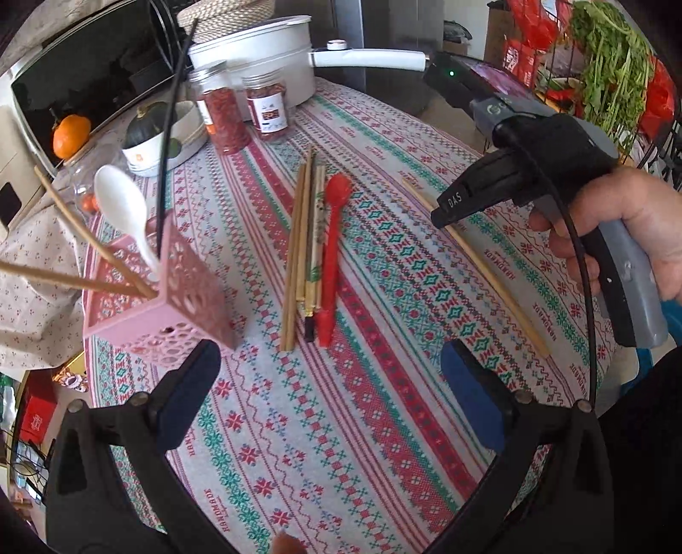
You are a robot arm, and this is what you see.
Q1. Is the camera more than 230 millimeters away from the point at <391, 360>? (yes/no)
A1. no

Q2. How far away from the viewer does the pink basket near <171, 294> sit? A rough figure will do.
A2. 121 millimeters

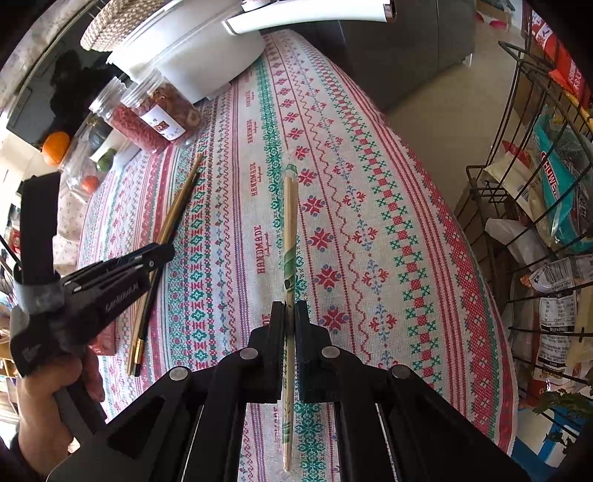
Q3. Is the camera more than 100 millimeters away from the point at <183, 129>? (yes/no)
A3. yes

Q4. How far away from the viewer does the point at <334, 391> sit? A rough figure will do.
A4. 65 millimeters

